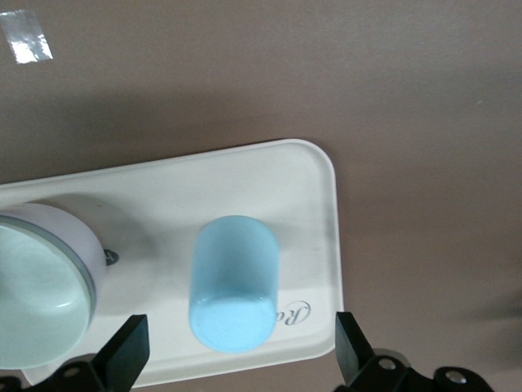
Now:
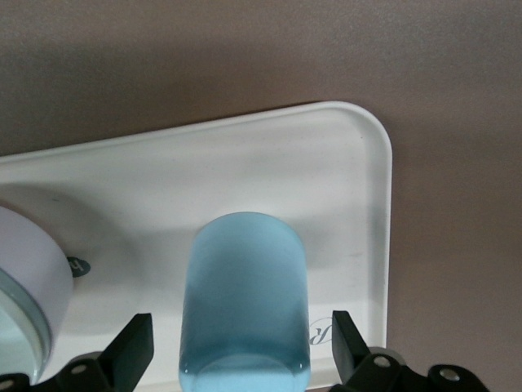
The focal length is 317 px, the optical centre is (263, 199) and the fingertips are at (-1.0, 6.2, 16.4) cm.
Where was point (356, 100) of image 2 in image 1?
[309, 138]
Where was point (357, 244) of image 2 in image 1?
[317, 241]
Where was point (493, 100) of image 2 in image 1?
[405, 137]
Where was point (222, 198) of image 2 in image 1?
[218, 205]
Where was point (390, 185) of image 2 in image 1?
[336, 199]
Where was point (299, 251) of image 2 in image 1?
[274, 244]
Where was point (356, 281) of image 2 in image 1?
[318, 270]
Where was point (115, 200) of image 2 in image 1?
[142, 206]
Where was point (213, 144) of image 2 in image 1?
[211, 167]
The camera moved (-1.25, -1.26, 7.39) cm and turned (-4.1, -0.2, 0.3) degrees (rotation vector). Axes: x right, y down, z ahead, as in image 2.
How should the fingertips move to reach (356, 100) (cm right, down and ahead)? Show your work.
In image 1: (309, 138)
Lens distortion: small
Without the rotation = (309, 138) rotated by (4.1, 0.2, -0.3) degrees = (311, 114)
Disparity in x = 311 - 356 = -45 px
Pixels from centre = 311 - 263 = 48 px
Depth = (focal length * move right - pixels from centre * move ahead) / disparity = (317 * (-1.25) - 48 * 7.39) / (-45) = (-396.25 - 354.72) / (-45) = -750.97 / (-45) = 16.7 cm
Right of the camera = (x - centre x) * depth / focal length = (356 - 263) * 16.7 / 317 = 4.9 cm
Down from the camera = (y - centre y) * depth / focal length = (100 - 199) * 16.7 / 317 = -5.2 cm
From the fingertips = (right, down, depth) - fingertips = (4.9, -5.2, 16.7) - (-1.0, 6.2, 16.4) = (5.9, -11.4, 0.3) cm
Would the fingertips close on that exact spot? no
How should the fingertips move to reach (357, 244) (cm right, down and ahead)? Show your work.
In image 1: (317, 241)
Lens distortion: small
Without the rotation = (317, 241) rotated by (4.1, 0.2, -0.3) degrees = (318, 218)
Disparity in x = 318 - 357 = -39 px
Pixels from centre = 318 - 263 = 55 px
Depth = (focal length * move right - pixels from centre * move ahead) / disparity = (317 * (-1.25) - 55 * 7.39) / (-39) = (-396.25 - 406.45) / (-39) = -802.7 / (-39) = 20.6 cm
Right of the camera = (x - centre x) * depth / focal length = (357 - 263) * 20.6 / 317 = 6.1 cm
Down from the camera = (y - centre y) * depth / focal length = (244 - 199) * 20.6 / 317 = 2.9 cm
From the fingertips = (right, down, depth) - fingertips = (6.1, 2.9, 20.6) - (-1.0, 6.2, 16.4) = (7.1, -3.3, 4.2) cm
Would the fingertips close on that exact spot? no
